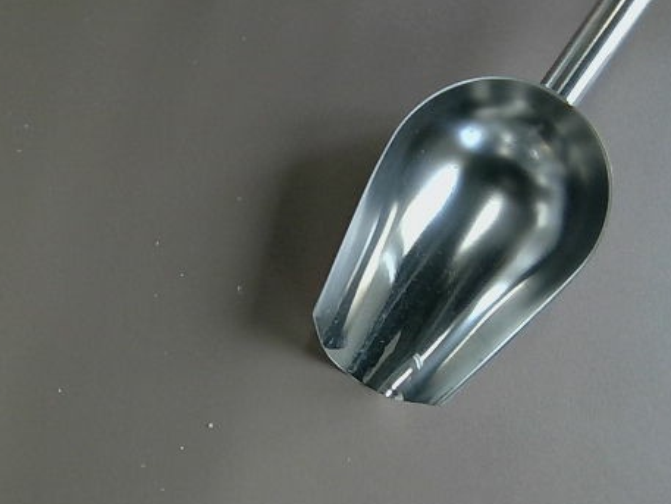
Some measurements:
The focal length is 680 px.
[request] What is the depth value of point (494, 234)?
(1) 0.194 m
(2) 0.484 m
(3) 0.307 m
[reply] (3)
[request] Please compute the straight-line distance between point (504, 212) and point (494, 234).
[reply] 0.011 m.
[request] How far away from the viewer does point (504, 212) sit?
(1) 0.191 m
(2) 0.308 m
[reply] (2)
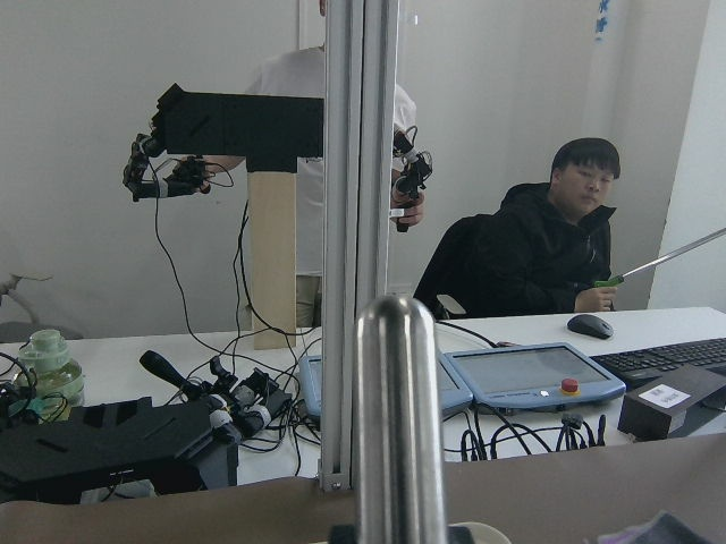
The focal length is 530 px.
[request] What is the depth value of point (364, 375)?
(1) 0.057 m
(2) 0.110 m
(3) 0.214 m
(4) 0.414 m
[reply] (2)
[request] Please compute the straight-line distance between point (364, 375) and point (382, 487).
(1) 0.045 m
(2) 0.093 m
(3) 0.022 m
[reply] (3)
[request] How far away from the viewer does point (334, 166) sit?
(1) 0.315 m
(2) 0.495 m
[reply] (2)
